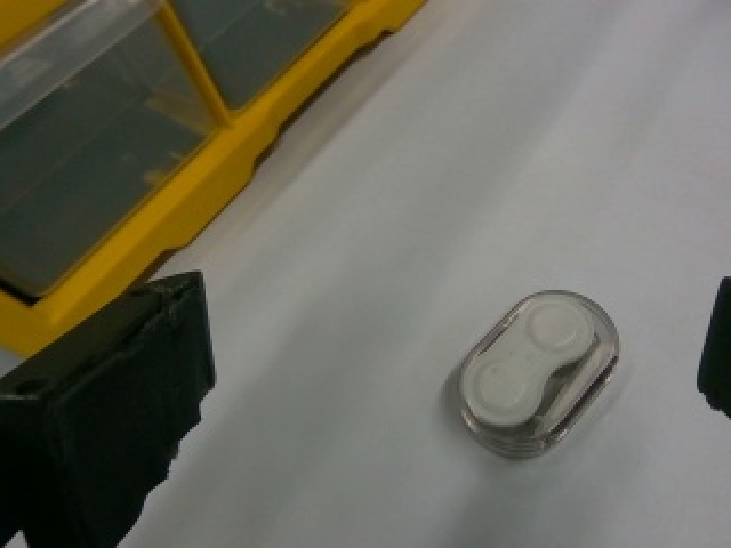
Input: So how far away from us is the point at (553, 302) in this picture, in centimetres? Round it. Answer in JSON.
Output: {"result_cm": 18}
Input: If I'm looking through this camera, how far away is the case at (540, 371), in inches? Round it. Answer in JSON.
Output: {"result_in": 7}
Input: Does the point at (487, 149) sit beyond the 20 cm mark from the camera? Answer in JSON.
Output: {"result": true}
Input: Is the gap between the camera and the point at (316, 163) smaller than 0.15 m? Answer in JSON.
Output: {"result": false}
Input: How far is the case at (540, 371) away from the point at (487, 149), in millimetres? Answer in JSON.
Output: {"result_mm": 128}
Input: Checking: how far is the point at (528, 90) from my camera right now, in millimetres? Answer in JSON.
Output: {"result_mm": 268}
